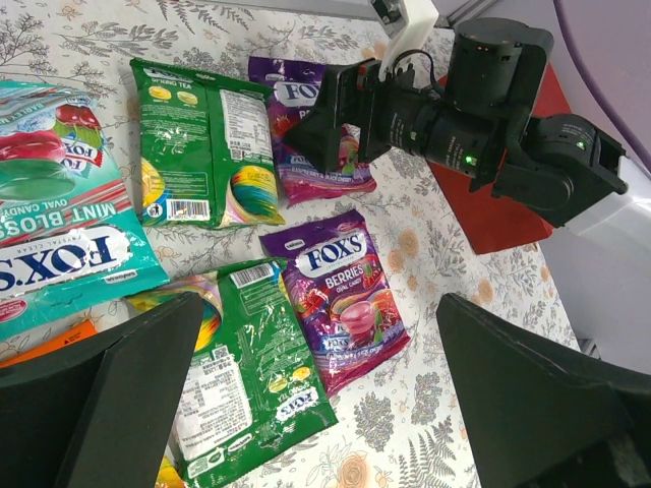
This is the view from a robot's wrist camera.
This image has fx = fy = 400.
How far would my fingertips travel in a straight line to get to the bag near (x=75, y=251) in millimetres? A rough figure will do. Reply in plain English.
The straight-line distance between the gripper tips and the bag near (x=75, y=251) is 219 mm.

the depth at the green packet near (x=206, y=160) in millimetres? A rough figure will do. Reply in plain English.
As far as I can tell, the green packet near (x=206, y=160) is 353 mm from the camera.

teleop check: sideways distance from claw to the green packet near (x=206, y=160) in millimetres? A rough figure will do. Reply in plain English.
Relative to the jaws, the side-to-side position of the green packet near (x=206, y=160) is 105 mm to the left.

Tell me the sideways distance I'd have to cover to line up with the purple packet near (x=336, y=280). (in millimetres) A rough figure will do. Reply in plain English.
The left-right offset of the purple packet near (x=336, y=280) with respect to the end effector is 11 mm to the right.

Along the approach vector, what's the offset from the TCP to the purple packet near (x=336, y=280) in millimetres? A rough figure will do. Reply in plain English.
To be level with the purple packet near (x=336, y=280), the gripper must still advance 160 mm.

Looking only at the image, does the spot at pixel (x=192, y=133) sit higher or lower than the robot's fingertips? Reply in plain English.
The spot at pixel (x=192, y=133) is higher in the image.

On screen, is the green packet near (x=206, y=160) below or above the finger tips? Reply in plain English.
The green packet near (x=206, y=160) appears above the finger tips in the photo.

